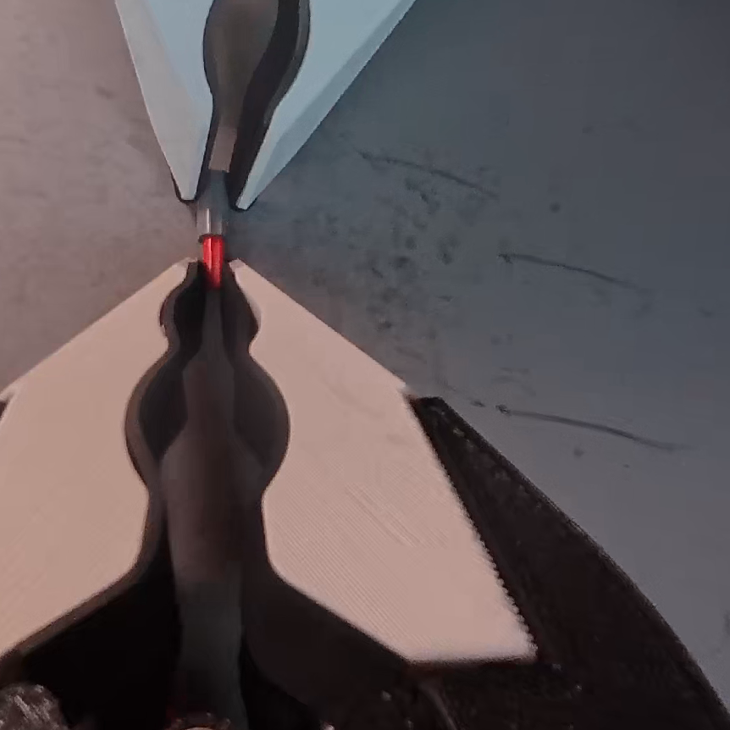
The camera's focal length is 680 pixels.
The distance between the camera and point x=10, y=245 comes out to 14 centimeters.
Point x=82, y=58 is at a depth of 15 centimeters.
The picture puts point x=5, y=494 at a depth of 7 centimeters.
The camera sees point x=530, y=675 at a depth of 7 centimeters.
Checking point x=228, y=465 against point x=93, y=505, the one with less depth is point x=93, y=505.
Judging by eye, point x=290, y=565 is 7 centimeters from the camera.
